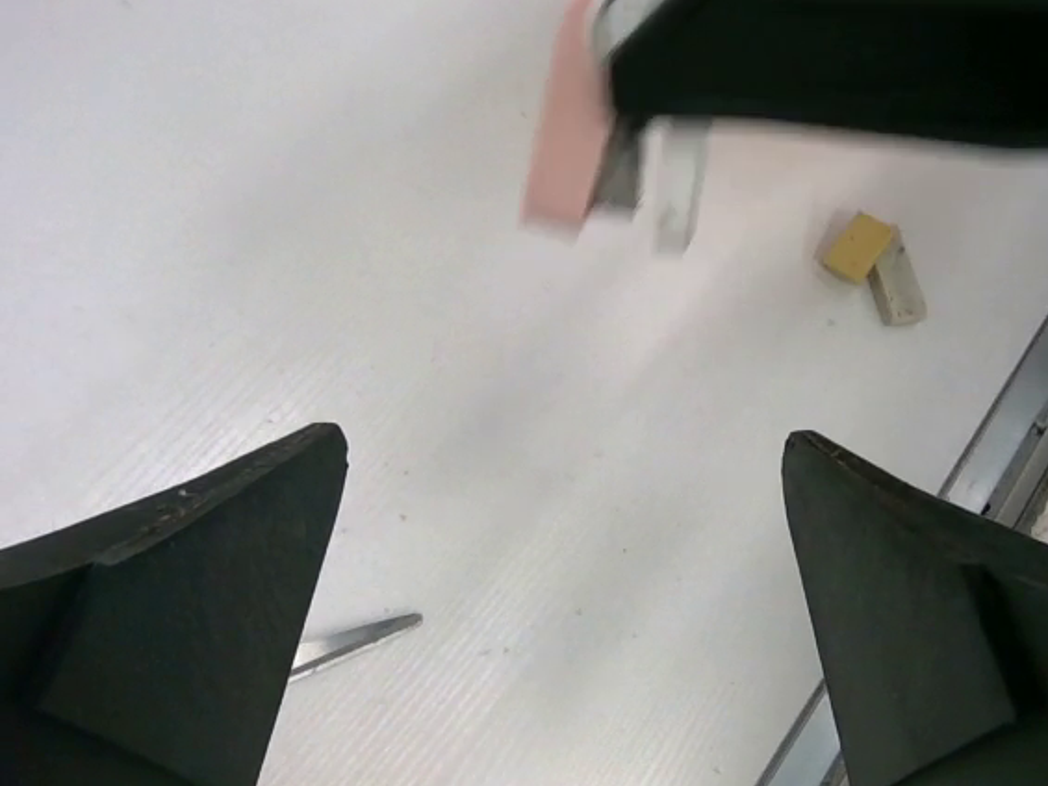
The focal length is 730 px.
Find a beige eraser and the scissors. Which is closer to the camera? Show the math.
Beige eraser: at (867, 238), depth ~ 36.8 cm
Scissors: at (323, 653), depth ~ 30.1 cm
Compare the depths: 30.1 < 36.8
Closer: scissors
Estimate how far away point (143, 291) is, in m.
0.332
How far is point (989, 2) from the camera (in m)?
0.113
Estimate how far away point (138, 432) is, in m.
0.316
